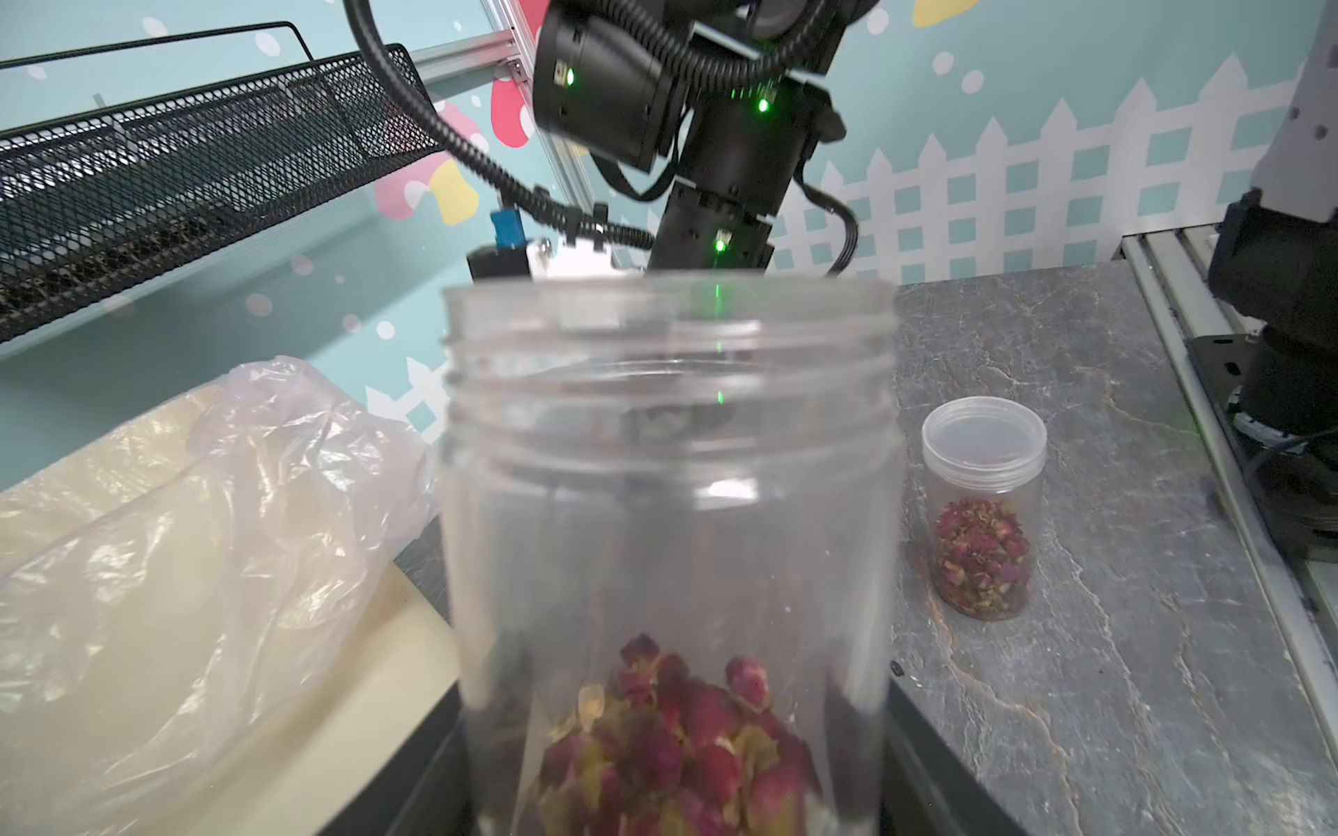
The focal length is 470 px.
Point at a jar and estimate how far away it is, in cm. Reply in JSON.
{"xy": [982, 437], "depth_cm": 24.2}
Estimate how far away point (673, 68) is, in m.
0.192
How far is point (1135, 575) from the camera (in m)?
0.273
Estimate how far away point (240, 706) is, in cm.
12.8
